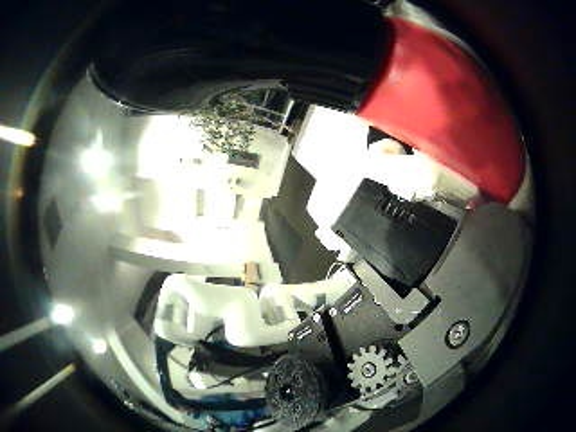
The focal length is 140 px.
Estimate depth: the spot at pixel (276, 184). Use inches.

138 inches

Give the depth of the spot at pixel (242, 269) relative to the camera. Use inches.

114 inches

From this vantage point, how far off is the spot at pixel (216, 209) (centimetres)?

352 centimetres

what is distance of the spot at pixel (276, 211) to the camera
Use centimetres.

350 centimetres

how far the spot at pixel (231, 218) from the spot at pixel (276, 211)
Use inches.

56 inches

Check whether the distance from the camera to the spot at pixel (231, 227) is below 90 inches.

No

